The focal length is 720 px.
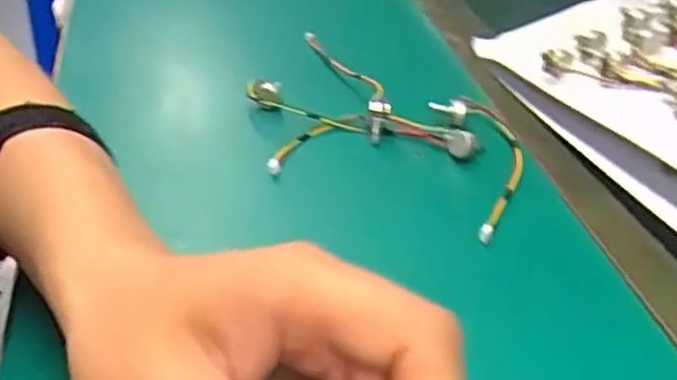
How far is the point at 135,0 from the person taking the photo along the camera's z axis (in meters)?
0.871

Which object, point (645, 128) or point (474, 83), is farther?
point (474, 83)

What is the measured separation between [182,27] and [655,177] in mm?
624

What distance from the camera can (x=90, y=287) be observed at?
0.220 metres

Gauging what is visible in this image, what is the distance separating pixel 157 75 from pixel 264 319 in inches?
30.20

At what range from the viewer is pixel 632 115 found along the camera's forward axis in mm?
442

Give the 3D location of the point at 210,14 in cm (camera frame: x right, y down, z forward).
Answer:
(-15.1, -20.8, 85.9)

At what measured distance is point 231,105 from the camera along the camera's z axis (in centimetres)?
88.5

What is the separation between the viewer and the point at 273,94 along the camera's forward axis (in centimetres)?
48.6

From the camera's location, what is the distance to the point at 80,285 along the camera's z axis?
22.3 centimetres

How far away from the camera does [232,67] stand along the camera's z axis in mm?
872

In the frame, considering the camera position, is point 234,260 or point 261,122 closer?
point 234,260

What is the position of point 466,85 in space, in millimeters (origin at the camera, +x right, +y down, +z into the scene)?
(103, -84, 580)

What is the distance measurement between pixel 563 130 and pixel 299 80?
0.416 metres

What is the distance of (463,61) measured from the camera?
581 millimetres

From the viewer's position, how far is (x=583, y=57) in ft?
1.616

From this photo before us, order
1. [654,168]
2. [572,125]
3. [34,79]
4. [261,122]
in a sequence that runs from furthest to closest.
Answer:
[261,122] → [572,125] → [654,168] → [34,79]

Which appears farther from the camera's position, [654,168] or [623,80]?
[623,80]

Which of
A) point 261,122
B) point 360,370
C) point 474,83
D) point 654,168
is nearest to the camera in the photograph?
point 360,370

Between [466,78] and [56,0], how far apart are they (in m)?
1.282

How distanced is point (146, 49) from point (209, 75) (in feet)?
0.271

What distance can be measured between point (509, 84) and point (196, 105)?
0.485m

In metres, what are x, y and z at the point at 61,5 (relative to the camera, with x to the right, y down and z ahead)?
(-0.605, -0.404, 1.596)
